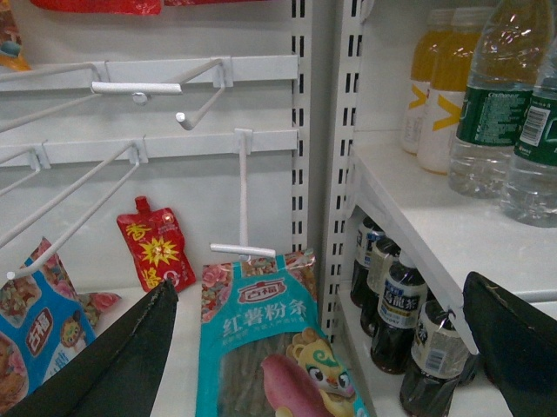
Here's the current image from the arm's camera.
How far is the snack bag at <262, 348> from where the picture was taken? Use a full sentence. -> The distance from the camera to the snack bag at <262, 348> is 44.7 centimeters.
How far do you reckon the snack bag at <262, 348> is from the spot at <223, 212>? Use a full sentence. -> The actual distance between the snack bag at <262, 348> and the spot at <223, 212> is close to 23.0 centimeters.
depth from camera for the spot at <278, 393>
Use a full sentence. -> The spot at <278, 393> sits 38.9 centimeters from the camera.
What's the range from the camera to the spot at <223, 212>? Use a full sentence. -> The depth of the spot at <223, 212> is 57.4 centimeters.
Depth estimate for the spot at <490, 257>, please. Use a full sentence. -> The spot at <490, 257> is at a depth of 29.4 centimeters.
